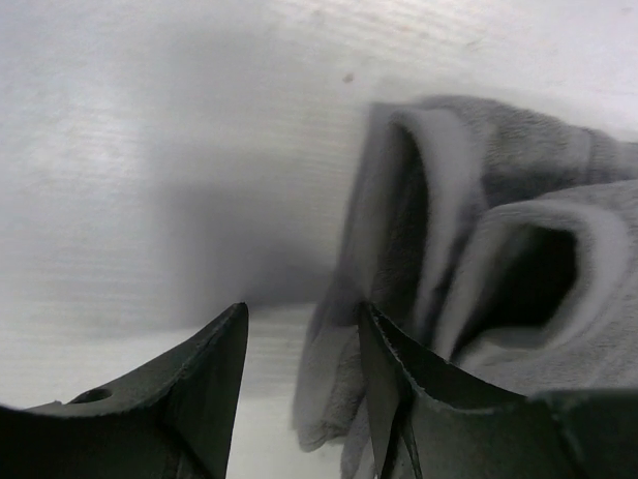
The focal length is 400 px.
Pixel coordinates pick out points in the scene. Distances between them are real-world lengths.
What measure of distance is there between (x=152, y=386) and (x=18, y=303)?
8.5 centimetres

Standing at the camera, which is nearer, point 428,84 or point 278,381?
point 428,84

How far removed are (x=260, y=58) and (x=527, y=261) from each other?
10.8cm

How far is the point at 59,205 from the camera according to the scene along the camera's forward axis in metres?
0.12

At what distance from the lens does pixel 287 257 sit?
14.5cm

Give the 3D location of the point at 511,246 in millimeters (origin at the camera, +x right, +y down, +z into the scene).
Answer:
(64, 2, 133)

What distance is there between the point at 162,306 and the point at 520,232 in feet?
0.41

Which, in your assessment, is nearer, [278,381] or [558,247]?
[558,247]

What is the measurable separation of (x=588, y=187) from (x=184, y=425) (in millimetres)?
147

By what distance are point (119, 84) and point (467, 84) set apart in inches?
4.10

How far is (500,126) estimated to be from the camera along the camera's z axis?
0.13m

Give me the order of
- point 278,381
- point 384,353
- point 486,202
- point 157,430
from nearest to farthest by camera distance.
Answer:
point 157,430, point 384,353, point 486,202, point 278,381

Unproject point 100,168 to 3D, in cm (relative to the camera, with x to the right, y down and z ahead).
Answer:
(-6.3, -2.1, 11.8)

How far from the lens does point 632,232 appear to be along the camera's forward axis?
0.14 meters

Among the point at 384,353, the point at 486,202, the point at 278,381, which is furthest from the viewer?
the point at 278,381

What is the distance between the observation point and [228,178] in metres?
0.13

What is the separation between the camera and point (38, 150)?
0.11 m

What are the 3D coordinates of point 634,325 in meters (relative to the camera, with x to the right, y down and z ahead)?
(0.141, 0.038, 0.176)

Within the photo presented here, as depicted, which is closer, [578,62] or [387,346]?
[387,346]

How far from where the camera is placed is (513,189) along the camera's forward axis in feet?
0.47

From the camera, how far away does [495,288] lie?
139mm

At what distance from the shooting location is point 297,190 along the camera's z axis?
134 millimetres

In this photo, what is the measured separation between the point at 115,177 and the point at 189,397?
7.3 cm
